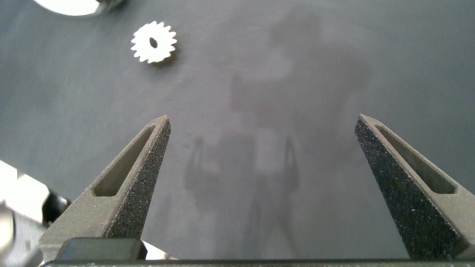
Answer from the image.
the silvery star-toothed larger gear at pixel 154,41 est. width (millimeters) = 46
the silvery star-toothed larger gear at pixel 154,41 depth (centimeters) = 25.4
